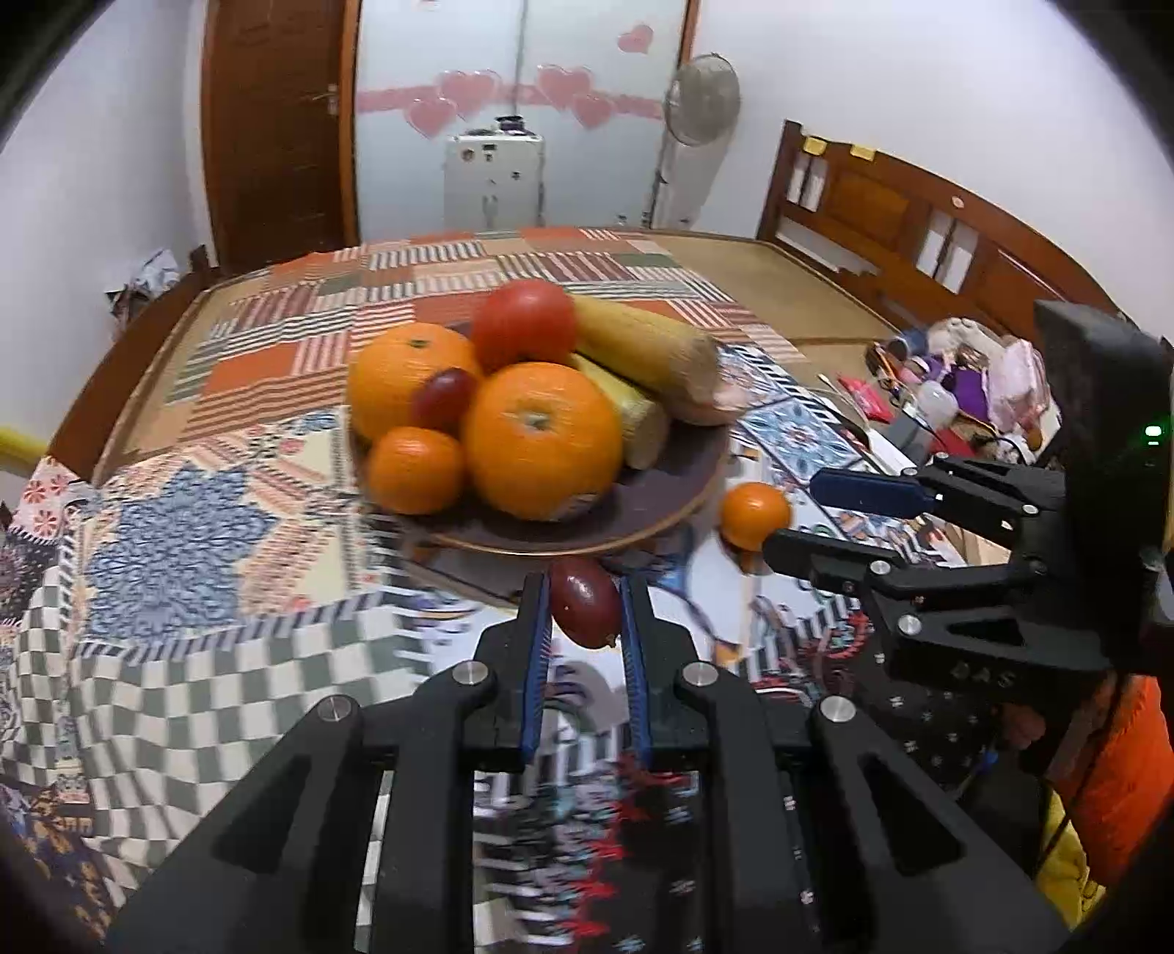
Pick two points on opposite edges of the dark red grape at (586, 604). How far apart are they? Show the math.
True size ≈ 2.5 cm
Opposite edges: (584, 558), (588, 648)
Apparent size = √((588 − 584)² + (648 − 558)²) = 90 px
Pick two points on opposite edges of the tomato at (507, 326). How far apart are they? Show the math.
True size ≈ 4.7 cm
Opposite edges: (470, 333), (576, 315)
Apparent size = √((576 − 470)² + (333 − 315)²) = 108 px
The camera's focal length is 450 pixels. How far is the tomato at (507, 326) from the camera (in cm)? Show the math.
Distance = focal length × true size / apparent size = 450 × 4.7 / 108 = 19.6 cm
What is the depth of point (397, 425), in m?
0.17
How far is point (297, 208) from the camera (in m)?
1.77
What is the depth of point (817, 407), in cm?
29.4
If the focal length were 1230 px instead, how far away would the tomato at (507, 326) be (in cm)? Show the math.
Distance = focal length × true size / apparent size = 1230 × 4.7 / 108 = 53.5 cm
